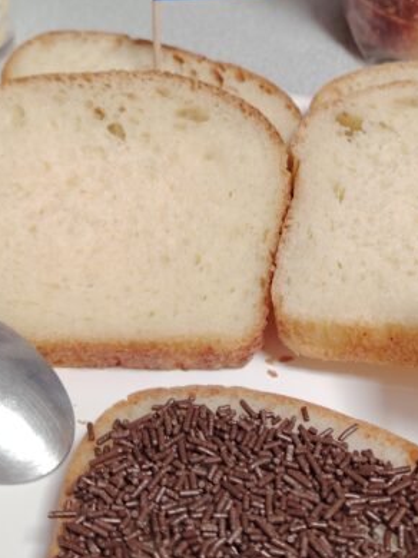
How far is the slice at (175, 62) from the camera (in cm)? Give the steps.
Edges: (17, 47), (300, 113)
True size ≈ 7.9 cm
Apparent size = √((300 − 17)² + (113 − 47)²) = 291 px
Focal length ≈ 1020 px
Distance from the camera = focal length × true size / apparent size = 1020 × 7.9 / 291 = 27.7 cm
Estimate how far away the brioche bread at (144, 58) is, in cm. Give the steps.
Edges: (17, 47), (300, 113)
True size ≈ 7.9 cm
Apparent size = √((300 − 17)² + (113 − 47)²) = 291 px
Distance from the camera = focal length × true size / apparent size = 1020 × 7.9 / 291 = 27.7 cm
